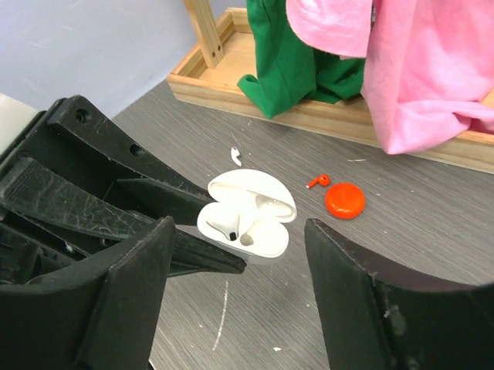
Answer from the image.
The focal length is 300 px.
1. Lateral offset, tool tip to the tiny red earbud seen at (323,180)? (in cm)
11.2 centimeters to the right.
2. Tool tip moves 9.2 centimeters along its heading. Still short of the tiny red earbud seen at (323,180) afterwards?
Yep.
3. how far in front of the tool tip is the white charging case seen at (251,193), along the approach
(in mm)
13 millimeters.
